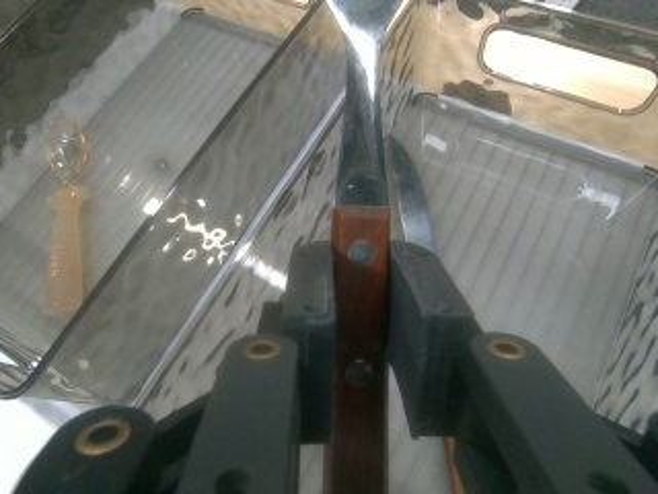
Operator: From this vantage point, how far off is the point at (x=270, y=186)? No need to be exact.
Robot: 0.26 metres
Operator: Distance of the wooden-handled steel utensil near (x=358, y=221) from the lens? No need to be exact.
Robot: 0.08 metres
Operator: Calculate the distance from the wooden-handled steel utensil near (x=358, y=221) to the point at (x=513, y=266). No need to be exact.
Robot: 0.18 metres
